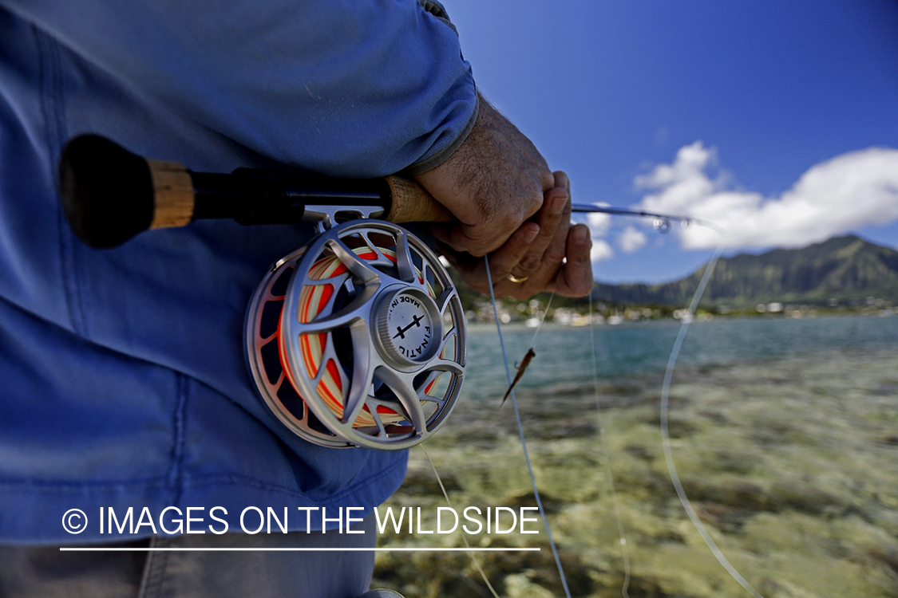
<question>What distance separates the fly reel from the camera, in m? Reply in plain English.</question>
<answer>Approximately 0.243 m.</answer>
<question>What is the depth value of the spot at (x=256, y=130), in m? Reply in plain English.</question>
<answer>Around 0.232 m.</answer>
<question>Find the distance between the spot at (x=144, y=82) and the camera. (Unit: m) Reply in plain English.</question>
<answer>Roughly 0.210 m.</answer>
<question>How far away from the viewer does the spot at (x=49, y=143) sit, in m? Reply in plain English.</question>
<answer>Somewhere near 0.199 m.</answer>
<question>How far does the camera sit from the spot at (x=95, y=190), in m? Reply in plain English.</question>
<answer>Its depth is about 0.174 m.</answer>
